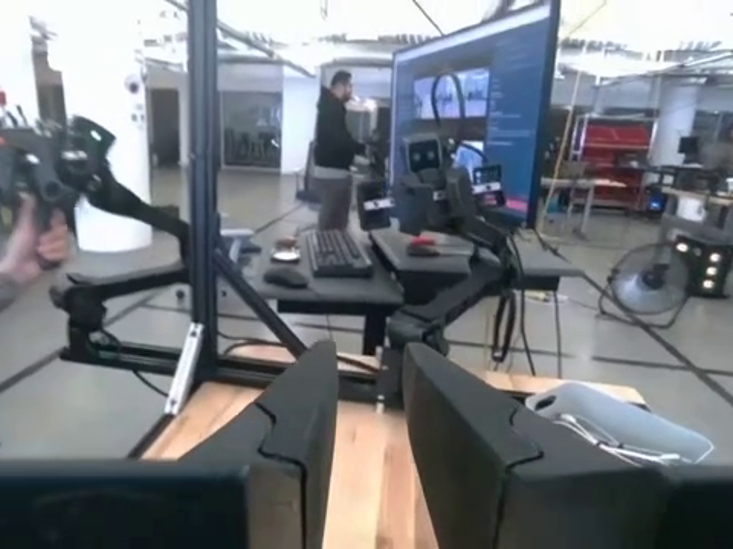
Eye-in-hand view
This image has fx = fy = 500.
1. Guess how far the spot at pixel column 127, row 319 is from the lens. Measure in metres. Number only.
3.131
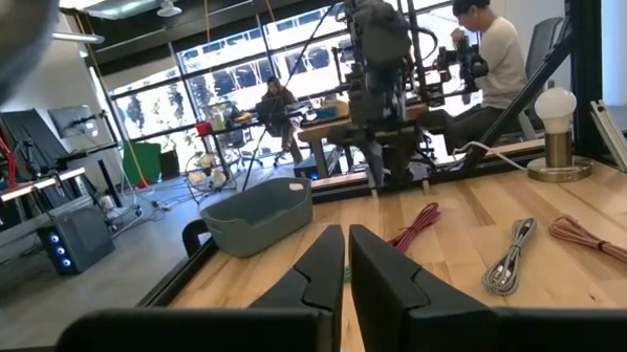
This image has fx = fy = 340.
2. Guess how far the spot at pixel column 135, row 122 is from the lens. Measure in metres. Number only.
4.868
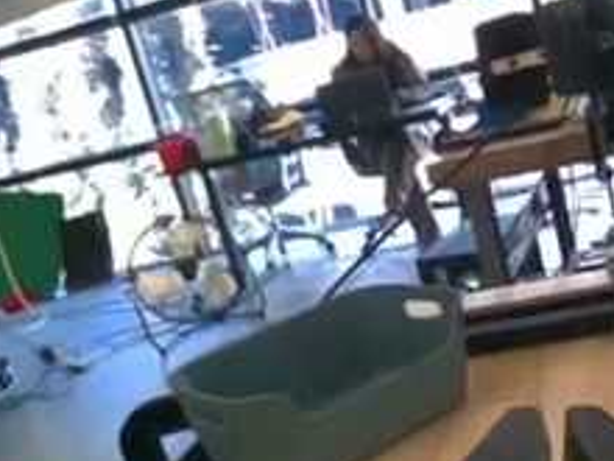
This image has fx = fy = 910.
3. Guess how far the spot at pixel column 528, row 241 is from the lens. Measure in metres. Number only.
2.790
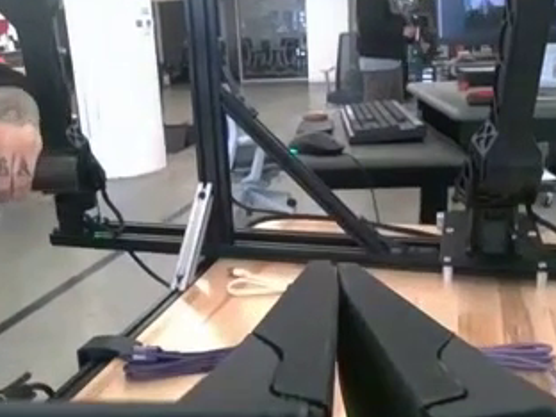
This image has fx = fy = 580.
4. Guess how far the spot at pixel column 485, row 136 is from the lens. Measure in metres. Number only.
0.654
